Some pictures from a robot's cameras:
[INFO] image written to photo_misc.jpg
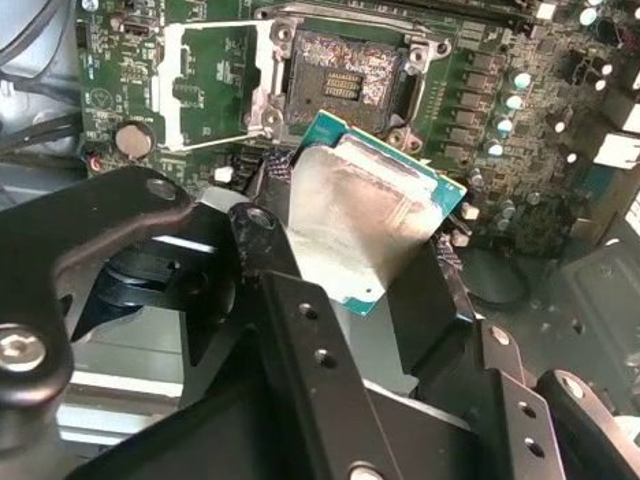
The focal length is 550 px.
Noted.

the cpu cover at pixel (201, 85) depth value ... 11.8 inches.
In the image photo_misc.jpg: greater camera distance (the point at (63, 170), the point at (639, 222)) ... The point at (63, 170).
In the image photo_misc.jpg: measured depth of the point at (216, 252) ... 4.2 inches.
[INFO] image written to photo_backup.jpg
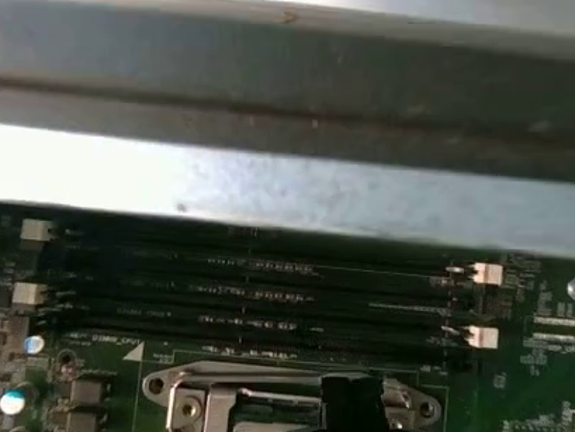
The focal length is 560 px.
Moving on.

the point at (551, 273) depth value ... 7.8 inches.
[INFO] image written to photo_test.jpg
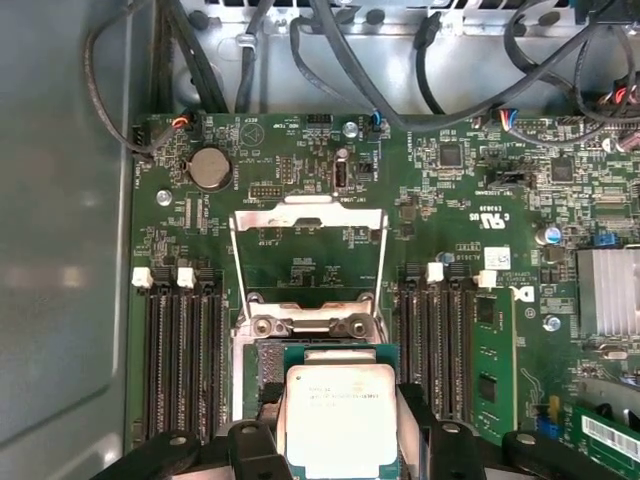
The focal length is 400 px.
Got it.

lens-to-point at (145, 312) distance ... 7.6 inches.
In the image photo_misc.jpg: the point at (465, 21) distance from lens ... 11.0 inches.
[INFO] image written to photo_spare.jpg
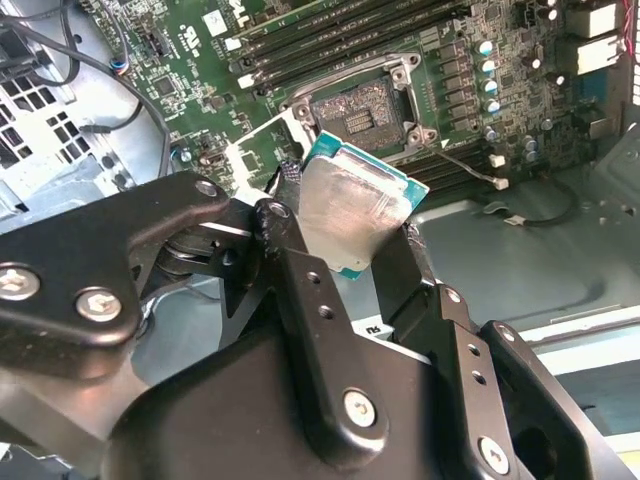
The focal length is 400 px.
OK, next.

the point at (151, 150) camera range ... 12.6 inches.
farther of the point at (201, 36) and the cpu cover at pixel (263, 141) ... The cpu cover at pixel (263, 141).
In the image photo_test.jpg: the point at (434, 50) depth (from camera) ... 8.7 inches.
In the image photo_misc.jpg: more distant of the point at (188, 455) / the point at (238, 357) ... The point at (238, 357).
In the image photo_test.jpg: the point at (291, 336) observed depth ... 7.5 inches.
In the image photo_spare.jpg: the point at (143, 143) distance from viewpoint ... 12.5 inches.
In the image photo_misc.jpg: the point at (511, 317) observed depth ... 12.0 inches.
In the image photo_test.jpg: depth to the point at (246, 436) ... 4.1 inches.
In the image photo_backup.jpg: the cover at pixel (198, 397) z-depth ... 7.5 inches.
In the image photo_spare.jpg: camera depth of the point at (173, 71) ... 10.8 inches.
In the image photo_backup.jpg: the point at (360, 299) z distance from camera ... 7.7 inches.
